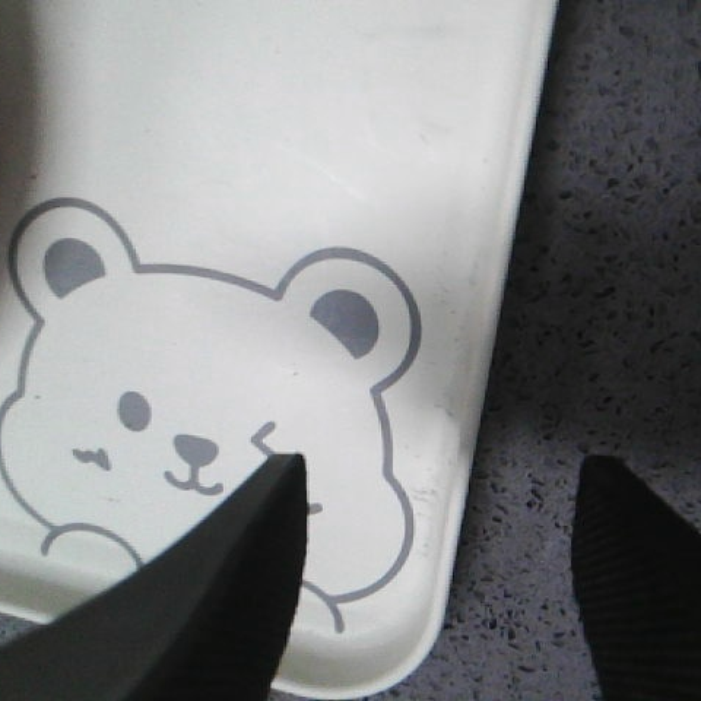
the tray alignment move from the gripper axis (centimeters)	left by 5 / up by 4
